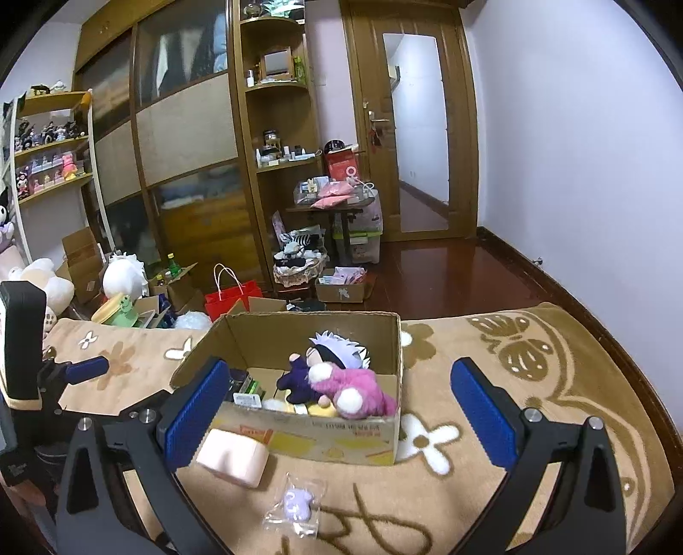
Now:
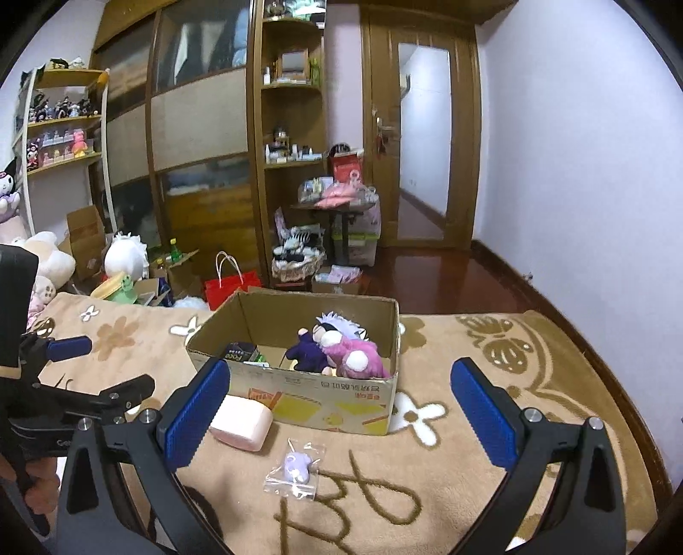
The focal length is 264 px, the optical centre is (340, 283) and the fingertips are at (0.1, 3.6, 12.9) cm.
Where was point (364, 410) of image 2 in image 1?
[365, 445]
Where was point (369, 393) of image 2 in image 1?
[367, 431]
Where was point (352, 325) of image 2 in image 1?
[350, 344]
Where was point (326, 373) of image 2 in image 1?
[322, 403]
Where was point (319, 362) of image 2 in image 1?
[313, 393]
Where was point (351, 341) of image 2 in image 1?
[345, 372]
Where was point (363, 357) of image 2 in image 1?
[357, 396]
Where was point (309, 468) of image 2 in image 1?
[311, 504]
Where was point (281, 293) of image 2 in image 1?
[273, 311]
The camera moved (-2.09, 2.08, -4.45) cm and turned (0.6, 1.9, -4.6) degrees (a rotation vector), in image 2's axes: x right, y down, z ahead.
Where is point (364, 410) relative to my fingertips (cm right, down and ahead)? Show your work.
In image 1: (365, 445)
Lens distortion: too large to triangulate
Depth by eye ≈ 25.6 cm
Right of the camera ≈ 2.5 cm
Down from the camera ≈ 13.4 cm
Offset = (right, down, depth) - fingertips = (2.5, 13.4, 25.6) - (0.1, 3.6, 12.9) = (2.4, 9.8, 12.7) cm
Would the fingertips close on that exact spot? no
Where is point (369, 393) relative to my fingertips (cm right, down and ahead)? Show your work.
In image 1: (367, 431)
Lens distortion: too large to triangulate
Depth by eye ≈ 24.0 cm
Right of the camera ≈ 2.8 cm
Down from the camera ≈ 10.7 cm
Offset = (right, down, depth) - fingertips = (2.8, 10.7, 24.0) - (0.1, 3.6, 12.9) = (2.7, 7.1, 11.1) cm
Would the fingertips close on that exact spot? no
